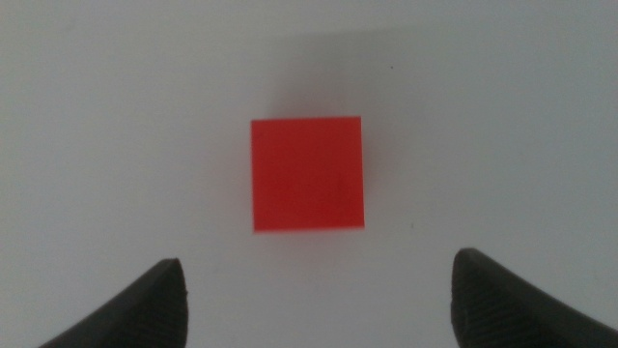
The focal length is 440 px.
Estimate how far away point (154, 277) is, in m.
0.102
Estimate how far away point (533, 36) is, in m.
0.258
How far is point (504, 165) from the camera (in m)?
0.254
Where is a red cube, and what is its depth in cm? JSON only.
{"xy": [308, 174], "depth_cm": 19.3}
